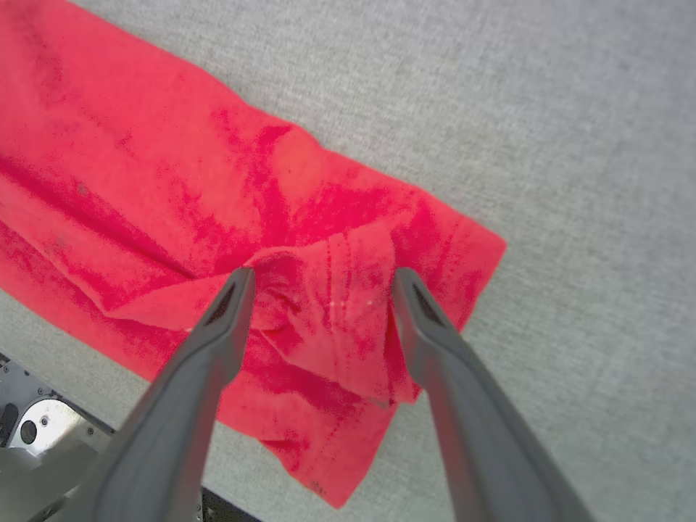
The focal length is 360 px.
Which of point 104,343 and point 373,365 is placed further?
point 104,343

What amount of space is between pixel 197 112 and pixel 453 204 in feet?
0.358

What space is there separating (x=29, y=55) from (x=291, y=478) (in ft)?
0.737

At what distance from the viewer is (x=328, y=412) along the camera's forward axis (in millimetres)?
137

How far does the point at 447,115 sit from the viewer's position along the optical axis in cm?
13.8

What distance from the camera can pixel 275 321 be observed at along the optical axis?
0.128 metres

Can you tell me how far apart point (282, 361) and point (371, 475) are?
0.195ft

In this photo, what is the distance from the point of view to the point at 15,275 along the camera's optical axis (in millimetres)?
152

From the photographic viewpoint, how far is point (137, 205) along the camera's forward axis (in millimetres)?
143

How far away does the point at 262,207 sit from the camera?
13.8 centimetres

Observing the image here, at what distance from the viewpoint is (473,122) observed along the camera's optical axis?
0.137 metres

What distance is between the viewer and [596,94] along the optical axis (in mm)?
136

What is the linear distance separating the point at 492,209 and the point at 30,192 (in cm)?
19.4

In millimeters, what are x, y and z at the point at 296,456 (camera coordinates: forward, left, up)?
(141, 21, -79)

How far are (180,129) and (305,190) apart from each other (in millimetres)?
60

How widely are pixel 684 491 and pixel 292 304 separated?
6.32 inches

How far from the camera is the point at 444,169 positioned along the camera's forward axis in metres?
0.137

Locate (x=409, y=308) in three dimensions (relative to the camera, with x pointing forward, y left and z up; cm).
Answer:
(9.2, -1.6, -1.2)

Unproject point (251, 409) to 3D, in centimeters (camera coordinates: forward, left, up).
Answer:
(14.2, 3.9, -6.0)
